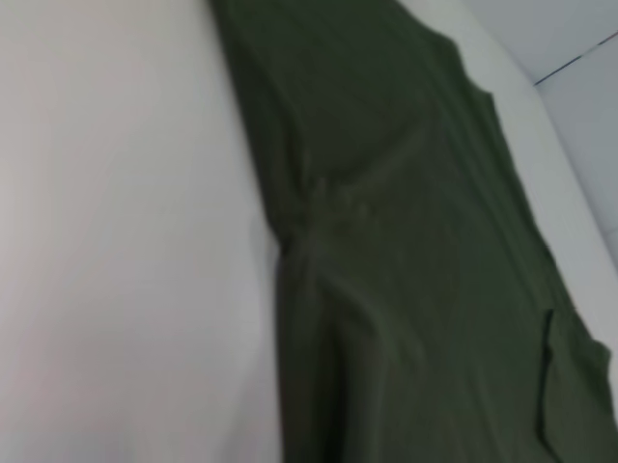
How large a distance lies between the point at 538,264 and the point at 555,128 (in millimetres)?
647

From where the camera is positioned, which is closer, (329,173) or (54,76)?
(54,76)

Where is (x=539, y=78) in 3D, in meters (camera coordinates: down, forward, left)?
(-0.329, 1.245, -0.496)

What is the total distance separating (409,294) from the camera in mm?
393

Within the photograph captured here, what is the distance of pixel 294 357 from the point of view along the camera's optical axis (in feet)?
0.906

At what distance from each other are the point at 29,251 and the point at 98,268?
26 mm

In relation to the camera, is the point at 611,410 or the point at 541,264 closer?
the point at 611,410

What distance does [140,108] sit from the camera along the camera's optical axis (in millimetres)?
282

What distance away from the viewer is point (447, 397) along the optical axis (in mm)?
369

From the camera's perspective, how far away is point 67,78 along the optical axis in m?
0.255

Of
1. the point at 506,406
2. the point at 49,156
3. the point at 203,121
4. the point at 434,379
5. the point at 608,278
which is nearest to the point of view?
the point at 49,156

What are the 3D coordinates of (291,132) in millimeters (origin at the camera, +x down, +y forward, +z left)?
(-61, 349, 7)

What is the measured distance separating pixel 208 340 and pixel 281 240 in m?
0.085

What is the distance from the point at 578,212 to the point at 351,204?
0.758m

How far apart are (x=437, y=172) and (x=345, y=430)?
335 millimetres

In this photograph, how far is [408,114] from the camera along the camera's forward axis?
1.853ft

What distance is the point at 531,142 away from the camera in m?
0.961

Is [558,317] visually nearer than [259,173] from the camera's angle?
No

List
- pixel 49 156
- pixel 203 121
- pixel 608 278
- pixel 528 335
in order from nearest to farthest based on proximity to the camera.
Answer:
pixel 49 156, pixel 203 121, pixel 528 335, pixel 608 278

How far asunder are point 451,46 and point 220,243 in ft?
1.982

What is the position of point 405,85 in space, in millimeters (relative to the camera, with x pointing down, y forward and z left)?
(-152, 597, -104)

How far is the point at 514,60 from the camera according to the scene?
3.910 feet

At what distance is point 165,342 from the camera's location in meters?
0.228
